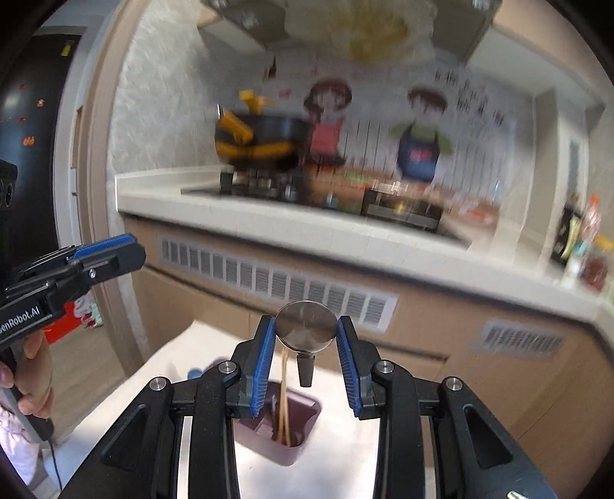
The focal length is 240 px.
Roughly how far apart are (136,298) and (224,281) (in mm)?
481

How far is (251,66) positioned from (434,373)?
4.403ft

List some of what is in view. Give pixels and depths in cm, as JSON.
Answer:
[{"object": "tabletop", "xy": [345, 453], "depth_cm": 29.5}, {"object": "steel ladle", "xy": [306, 326], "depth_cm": 11.8}, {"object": "purple bin", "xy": [303, 415], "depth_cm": 29.9}]

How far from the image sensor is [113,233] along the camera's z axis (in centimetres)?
55.4

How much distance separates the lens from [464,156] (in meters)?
0.693

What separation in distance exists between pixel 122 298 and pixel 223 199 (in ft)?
1.838

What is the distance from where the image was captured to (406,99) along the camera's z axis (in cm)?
69.5

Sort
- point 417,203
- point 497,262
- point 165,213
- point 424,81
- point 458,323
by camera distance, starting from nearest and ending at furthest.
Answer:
point 497,262
point 458,323
point 165,213
point 417,203
point 424,81

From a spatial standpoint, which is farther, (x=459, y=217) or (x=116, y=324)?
(x=459, y=217)

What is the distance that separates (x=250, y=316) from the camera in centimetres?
51.3

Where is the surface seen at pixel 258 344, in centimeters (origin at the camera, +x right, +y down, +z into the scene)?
(-2.0, 3.6, 9.6)

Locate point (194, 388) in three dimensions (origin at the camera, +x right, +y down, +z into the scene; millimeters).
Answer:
(-41, 47, 71)

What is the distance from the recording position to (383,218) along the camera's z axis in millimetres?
498

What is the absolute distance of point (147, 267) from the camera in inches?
24.38

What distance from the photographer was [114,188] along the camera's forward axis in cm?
51.8

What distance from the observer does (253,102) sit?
0.515 m

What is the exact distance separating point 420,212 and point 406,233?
23.4 centimetres

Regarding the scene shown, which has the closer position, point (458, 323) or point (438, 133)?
point (458, 323)
